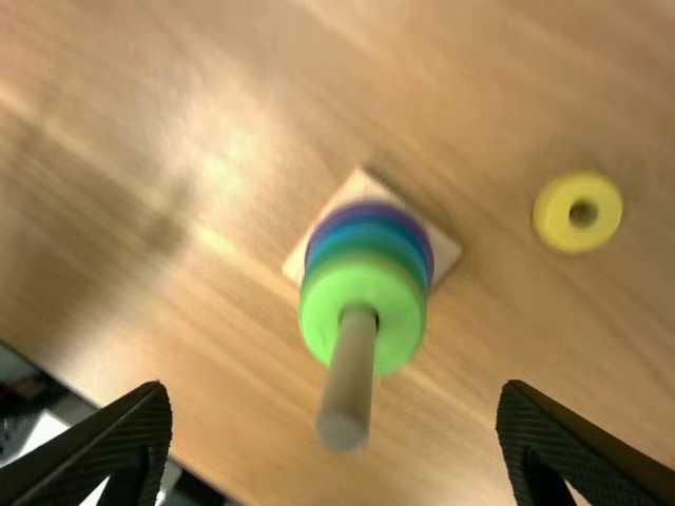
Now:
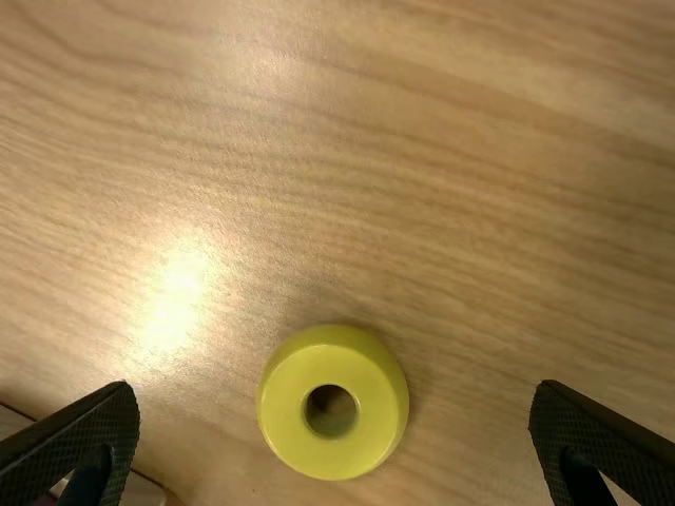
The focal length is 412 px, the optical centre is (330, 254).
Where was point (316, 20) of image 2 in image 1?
out of view
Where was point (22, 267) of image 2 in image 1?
[404, 96]
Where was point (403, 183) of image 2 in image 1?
[654, 102]
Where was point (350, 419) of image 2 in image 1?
[585, 222]
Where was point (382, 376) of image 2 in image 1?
[619, 201]
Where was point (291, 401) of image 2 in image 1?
[566, 203]
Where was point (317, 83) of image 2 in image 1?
[630, 27]
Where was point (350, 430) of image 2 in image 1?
[591, 225]
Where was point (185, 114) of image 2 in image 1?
[541, 26]
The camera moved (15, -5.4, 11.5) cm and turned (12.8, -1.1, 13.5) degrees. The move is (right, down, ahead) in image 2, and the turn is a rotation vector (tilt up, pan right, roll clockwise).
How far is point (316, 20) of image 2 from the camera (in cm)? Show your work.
In image 1: out of view, so can't triangulate
Depth by eye ≈ 13.8 cm
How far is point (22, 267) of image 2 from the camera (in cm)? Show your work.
In image 1: (404, 96)
Lens distortion: small
Without the rotation = (404, 96) rotated by (-12.8, 1.1, -13.5) degrees = (381, 181)
Shift in x = 381 - 22 = 359 px
Pixels from centre = 381 - 330 = 51 px
Depth = (focal length · move right - pixels from centre · move ahead) / shift = (412 · 15 - 51 · 11.5) / 359 = (6180 - 586.5) / 359 = 5593.5 / 359 = 15.6 cm
